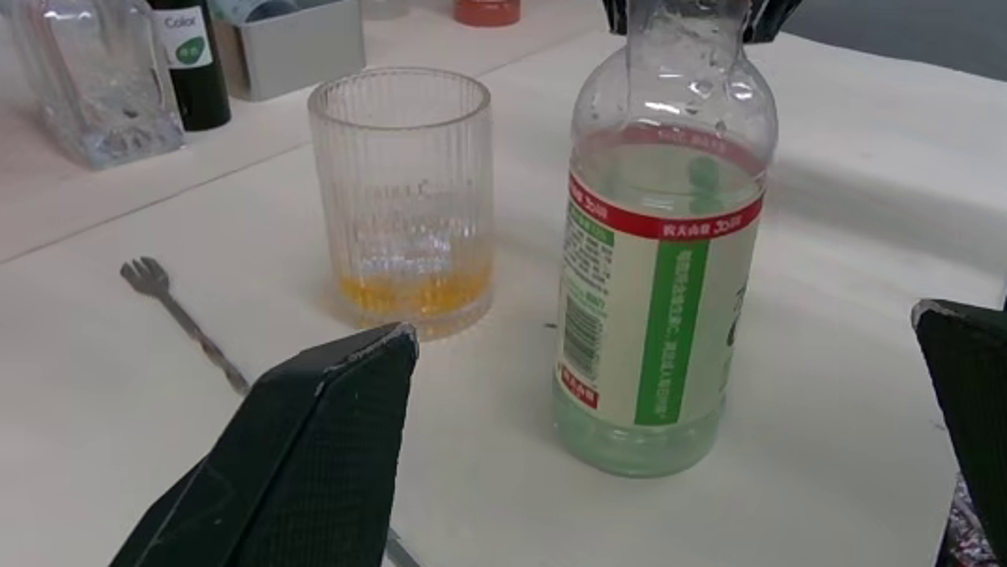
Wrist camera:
distance from camera to the green label located at x=680, y=270? I need it in centimeters. A rough figure will do. Answer: 21 cm.
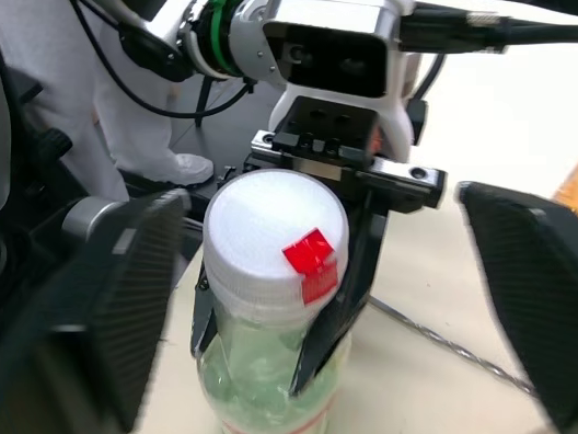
distance from camera to the white cap? I need it in centimeters. A rough figure will do. Answer: 11 cm.
